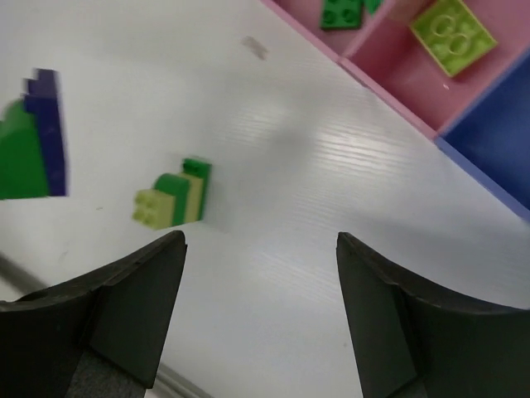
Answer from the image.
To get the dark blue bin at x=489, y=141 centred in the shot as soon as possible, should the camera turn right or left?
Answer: right
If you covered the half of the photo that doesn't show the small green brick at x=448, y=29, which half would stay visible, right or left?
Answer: right
